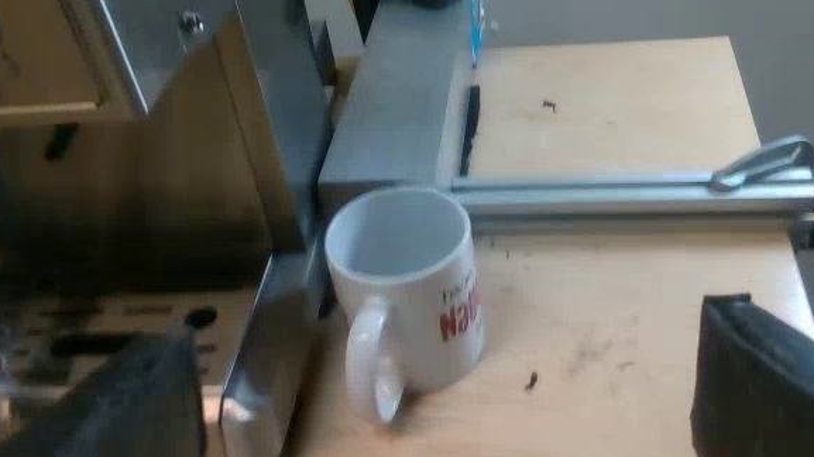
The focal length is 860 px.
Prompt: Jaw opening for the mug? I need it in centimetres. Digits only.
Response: 7.6

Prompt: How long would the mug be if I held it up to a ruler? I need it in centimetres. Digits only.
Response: 11.8

